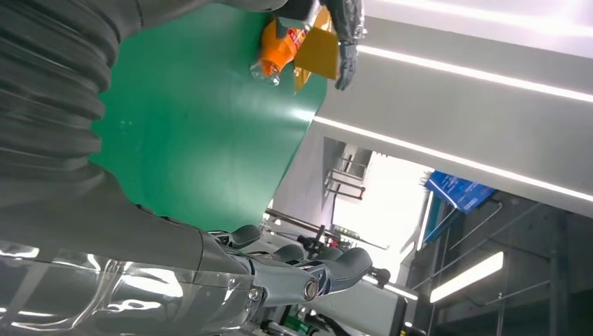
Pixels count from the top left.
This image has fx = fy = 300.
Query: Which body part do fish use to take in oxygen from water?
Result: Fish use their gills to take in oxygen from water.
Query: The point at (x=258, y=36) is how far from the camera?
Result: 589 millimetres
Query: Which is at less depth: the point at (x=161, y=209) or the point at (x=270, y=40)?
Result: The point at (x=161, y=209)
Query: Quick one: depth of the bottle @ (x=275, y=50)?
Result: 564 millimetres
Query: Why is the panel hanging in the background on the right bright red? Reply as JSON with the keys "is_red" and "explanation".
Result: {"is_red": false, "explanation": "The panel in the background on the right is blue, not red."}
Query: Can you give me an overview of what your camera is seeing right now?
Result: A smooth green surface fills much of the left side, with dark robotic parts in front of it, including a ribbed grey sleeve and a mechanical hand at the bottom. Near the top, another dark hand is by an orange and clear bottle and a yellowish item. The view is tilted, and the background shows a bright indoor space with strip lights and a blue panel.
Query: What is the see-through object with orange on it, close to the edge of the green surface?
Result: A plastic bottle
